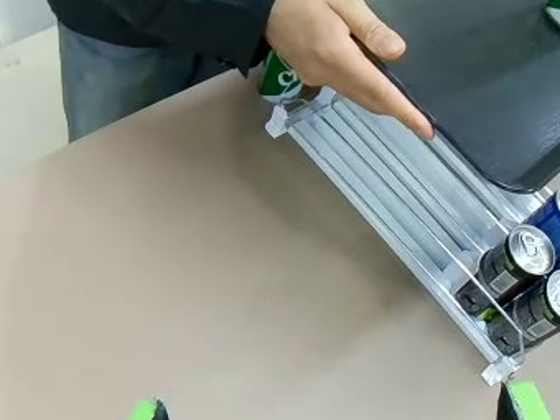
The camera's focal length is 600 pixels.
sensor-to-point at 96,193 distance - 59.2 cm
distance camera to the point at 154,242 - 58.0 cm
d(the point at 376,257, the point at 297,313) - 11.1 cm
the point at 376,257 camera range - 62.7 cm
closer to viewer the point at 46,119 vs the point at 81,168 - the point at 81,168
